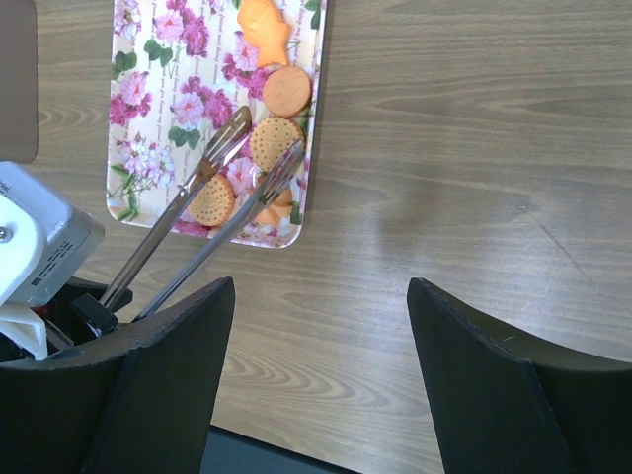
**Between saying the flowered tray at [185, 71] is on the photo's right and saying it is on the photo's left, which is accurate, the second or the first?
1. the second 2. the first**
1.

**When the flowered tray at [185, 71] is dragged toward the photo's centre, which side of it trails, left or right?
1. right 2. left**
2.

